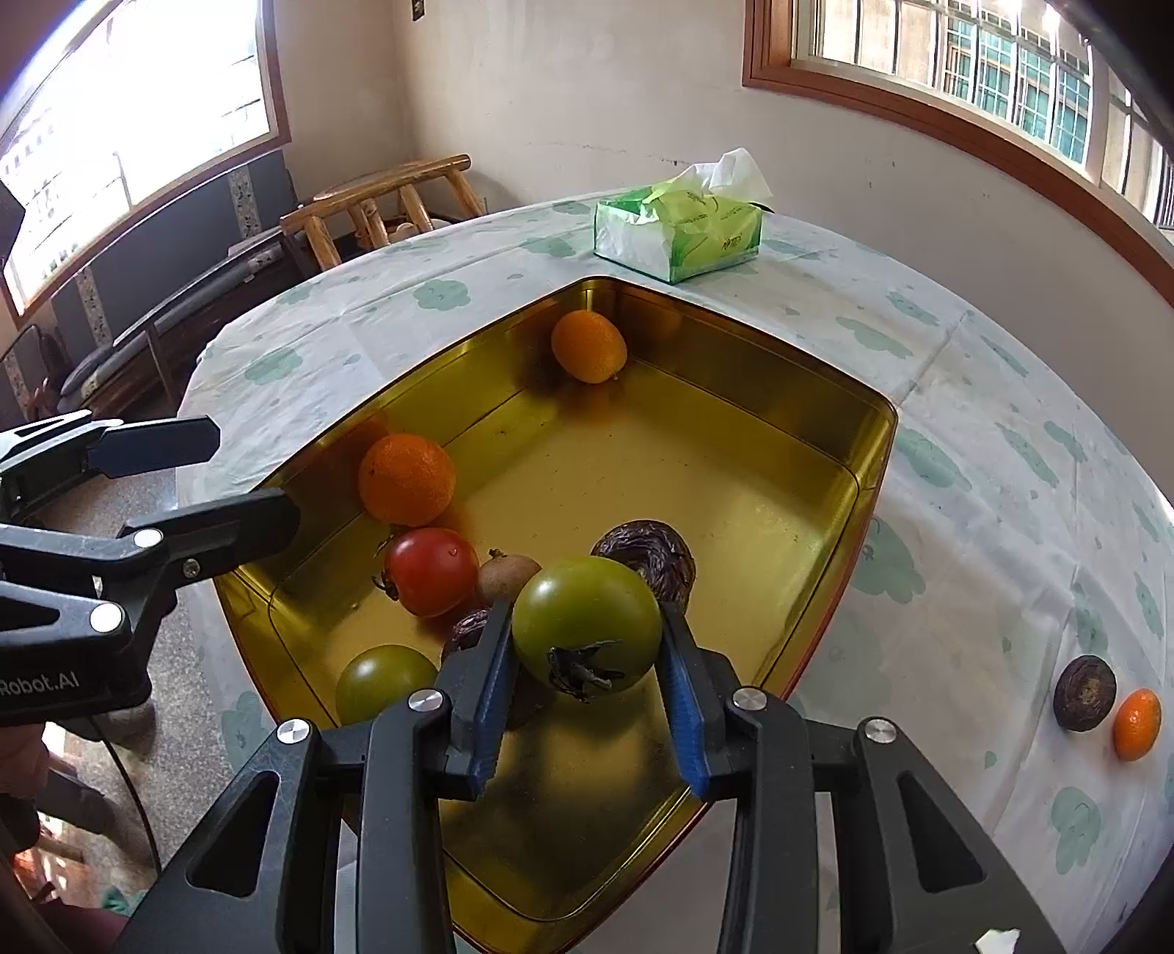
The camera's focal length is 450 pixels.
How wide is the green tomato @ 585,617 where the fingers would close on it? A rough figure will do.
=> 34 mm wide.
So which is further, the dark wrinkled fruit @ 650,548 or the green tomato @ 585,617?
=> The dark wrinkled fruit is deeper.
